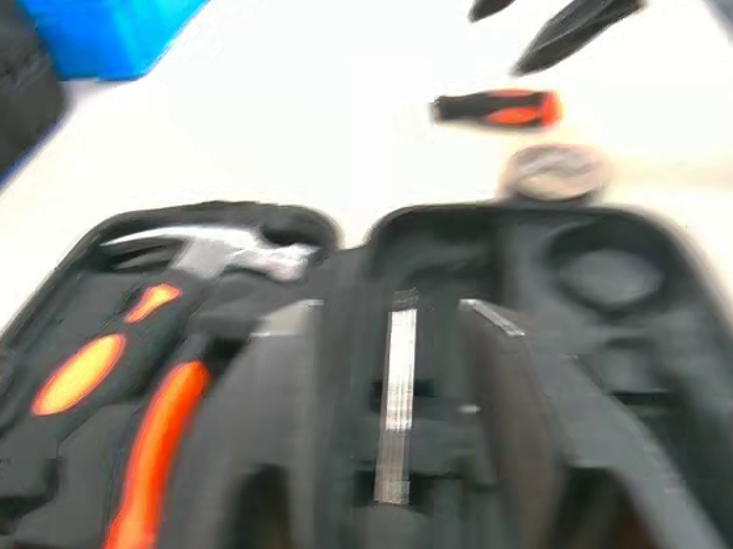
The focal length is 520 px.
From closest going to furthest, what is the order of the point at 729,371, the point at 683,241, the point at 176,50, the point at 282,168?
the point at 729,371 → the point at 683,241 → the point at 282,168 → the point at 176,50

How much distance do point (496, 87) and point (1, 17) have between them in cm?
35.8

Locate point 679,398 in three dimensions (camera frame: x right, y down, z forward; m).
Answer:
(0.108, 0.043, 0.178)

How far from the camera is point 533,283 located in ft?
0.705

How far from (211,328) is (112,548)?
0.291ft

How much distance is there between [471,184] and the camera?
0.305 metres

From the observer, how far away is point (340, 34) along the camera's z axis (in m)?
0.486

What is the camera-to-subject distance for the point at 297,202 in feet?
1.010

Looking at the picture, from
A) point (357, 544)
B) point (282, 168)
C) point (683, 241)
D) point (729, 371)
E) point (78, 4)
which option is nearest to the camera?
point (357, 544)

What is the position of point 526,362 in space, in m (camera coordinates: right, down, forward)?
(0.023, 0.013, 0.075)

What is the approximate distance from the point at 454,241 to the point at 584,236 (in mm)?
58

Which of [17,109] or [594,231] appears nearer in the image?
[594,231]

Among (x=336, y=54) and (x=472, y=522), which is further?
(x=336, y=54)

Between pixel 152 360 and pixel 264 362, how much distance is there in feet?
0.468

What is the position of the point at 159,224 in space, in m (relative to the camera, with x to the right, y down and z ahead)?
(-0.107, -0.026, 0.264)

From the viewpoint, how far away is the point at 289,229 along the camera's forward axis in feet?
0.846

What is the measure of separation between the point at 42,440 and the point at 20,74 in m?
0.322

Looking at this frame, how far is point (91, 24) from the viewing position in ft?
1.449

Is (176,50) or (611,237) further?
(176,50)

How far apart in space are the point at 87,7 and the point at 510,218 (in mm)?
408

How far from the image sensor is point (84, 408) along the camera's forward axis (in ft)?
0.603

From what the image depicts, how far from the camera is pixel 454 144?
337mm

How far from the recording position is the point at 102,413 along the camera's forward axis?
0.601ft
